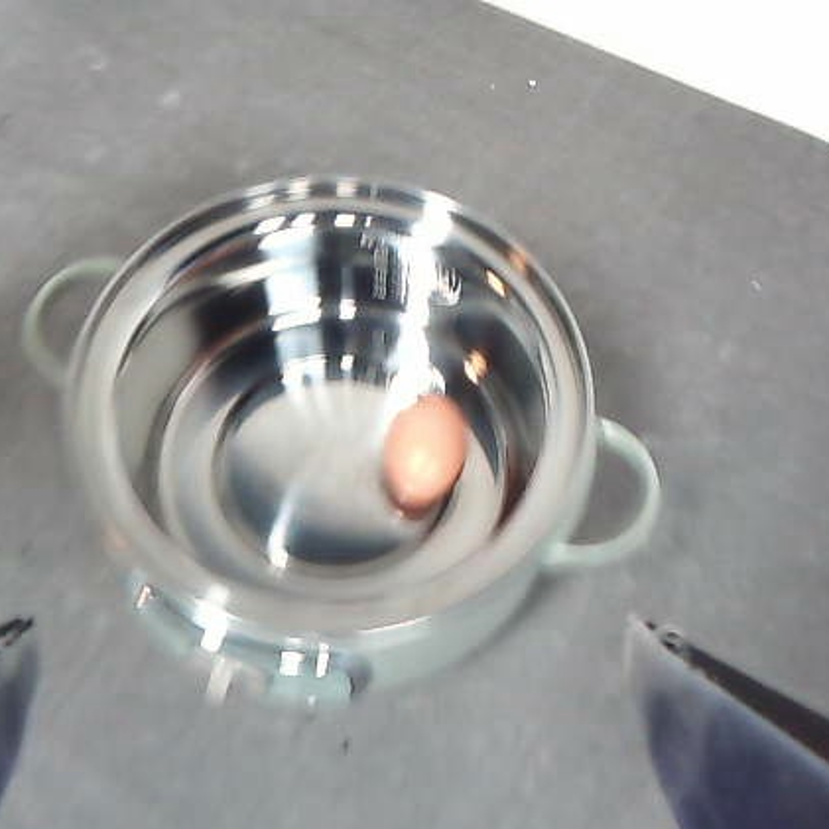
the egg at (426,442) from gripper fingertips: 34 centimeters.
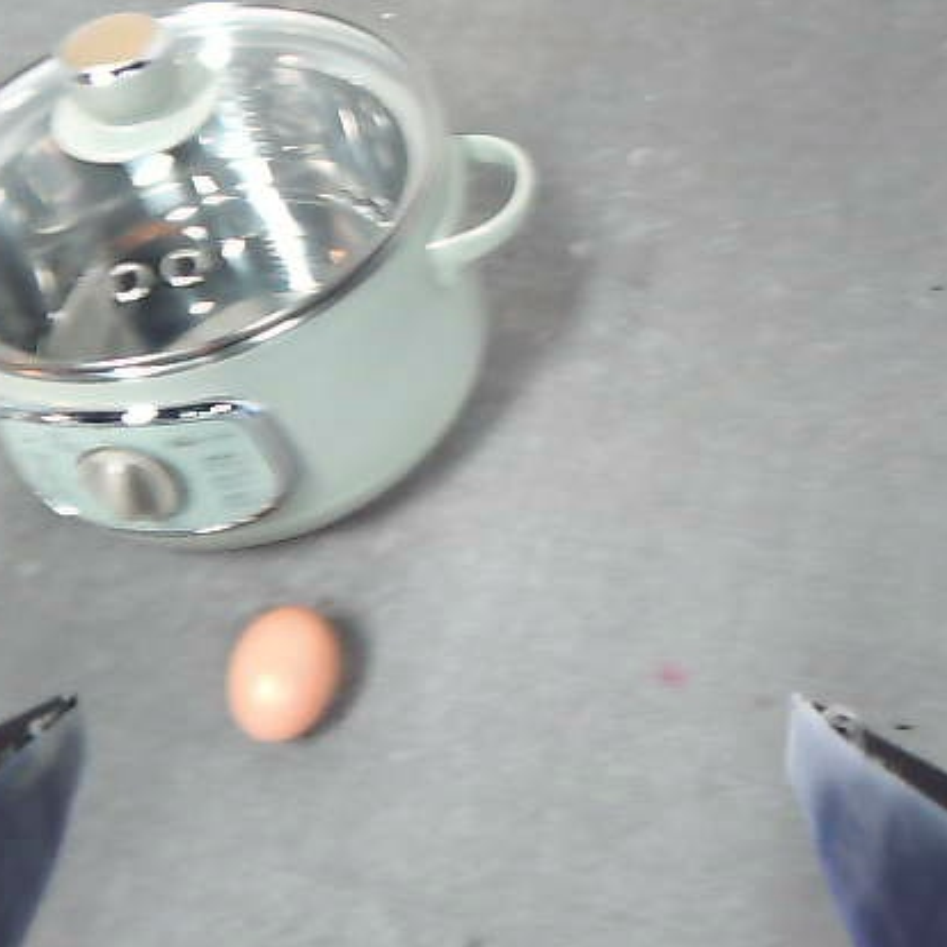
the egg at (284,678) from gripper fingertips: 29 centimeters.
